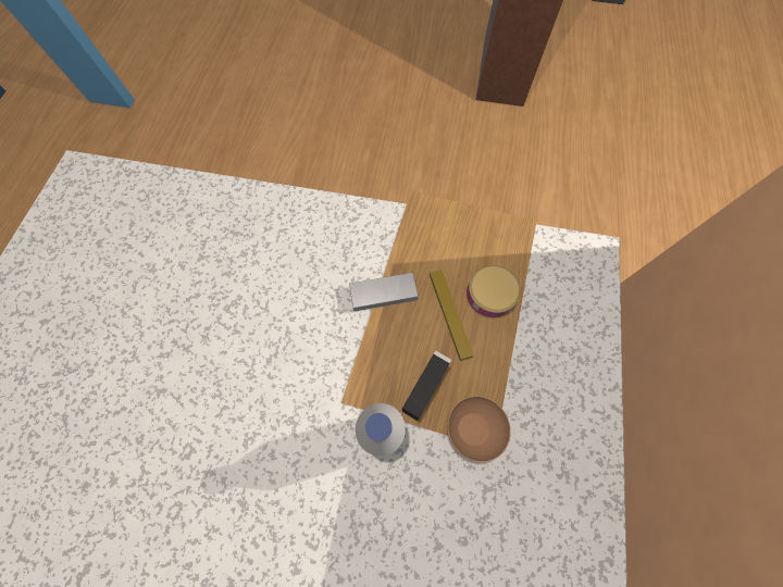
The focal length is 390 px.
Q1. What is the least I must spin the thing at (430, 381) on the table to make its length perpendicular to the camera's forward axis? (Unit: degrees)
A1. 59

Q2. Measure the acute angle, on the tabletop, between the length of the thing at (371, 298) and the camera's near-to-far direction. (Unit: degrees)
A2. 81

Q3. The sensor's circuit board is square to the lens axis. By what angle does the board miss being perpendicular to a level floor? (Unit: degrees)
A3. 68

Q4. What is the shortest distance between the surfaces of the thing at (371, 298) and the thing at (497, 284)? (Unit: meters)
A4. 0.08

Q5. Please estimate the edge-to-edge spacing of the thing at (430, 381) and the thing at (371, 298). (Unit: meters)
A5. 0.10

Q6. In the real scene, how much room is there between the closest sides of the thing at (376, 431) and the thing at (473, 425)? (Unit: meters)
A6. 0.06

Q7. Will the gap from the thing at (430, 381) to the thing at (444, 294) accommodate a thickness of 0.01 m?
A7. Yes.

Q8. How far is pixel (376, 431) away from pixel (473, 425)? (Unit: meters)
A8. 0.22

